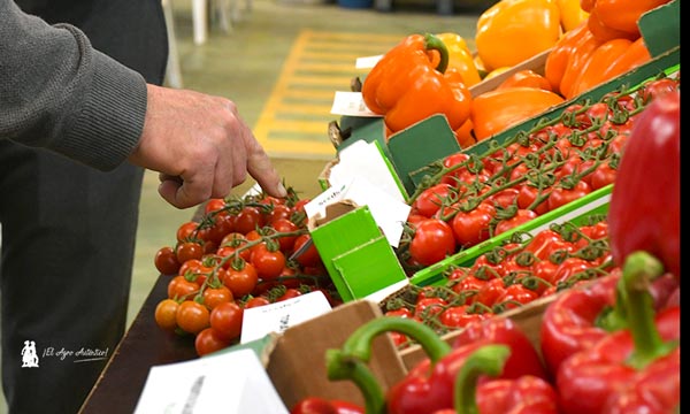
Depth reading at the orange bell pepper at (415,85)?
A. 258.1 centimetres B. 148.1 centimetres C. 84.9 centimetres
=> B
Please tell me the depth of the red bell pepper at (650,188) as seen from the camera.
A. 82.6 centimetres B. 52.5 centimetres C. 203.8 centimetres D. 129.7 centimetres
=> A
At what distance from the camera does the surface at (574,196) appear?
A. 62.5 centimetres B. 396.4 centimetres C. 214.2 centimetres D. 115.7 centimetres
=> D
Estimate, in the real 3D scene, the distance from the paper card at (368,198) to the surface at (574,196).
A. 17.8 centimetres B. 9.9 centimetres
=> A
How long would a straight line from the surface at (198,127) to the green cardboard box at (355,252) be?
A. 53.9 centimetres B. 29.8 centimetres C. 16.4 centimetres
=> C
From the red bell pepper at (650,188), how far is the surface at (538,178)?
A. 14.8 centimetres B. 23.6 centimetres C. 37.8 centimetres
=> C
How long would a straight line from the orange bell pepper at (415,85) to the surface at (112,100) be?
A. 18.9 centimetres B. 40.9 centimetres
=> B
